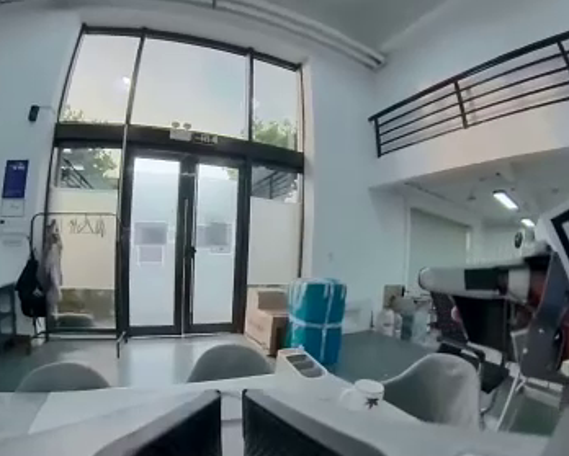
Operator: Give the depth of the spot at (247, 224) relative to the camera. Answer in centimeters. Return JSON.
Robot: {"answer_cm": 326}
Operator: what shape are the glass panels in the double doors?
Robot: they're tall, upright rectangles.
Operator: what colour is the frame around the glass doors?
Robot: black or very dark
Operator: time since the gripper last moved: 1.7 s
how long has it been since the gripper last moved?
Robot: it's been 1.7 seconds since the gripper last moved.
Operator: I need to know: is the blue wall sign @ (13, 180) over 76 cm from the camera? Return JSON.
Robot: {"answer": true}
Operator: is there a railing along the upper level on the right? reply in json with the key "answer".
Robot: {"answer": "yes"}
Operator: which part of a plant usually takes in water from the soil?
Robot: the roots
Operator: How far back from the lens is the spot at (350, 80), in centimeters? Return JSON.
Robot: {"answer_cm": 401}
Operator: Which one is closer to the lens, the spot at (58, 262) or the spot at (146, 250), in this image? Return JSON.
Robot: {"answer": "spot at (58, 262)"}
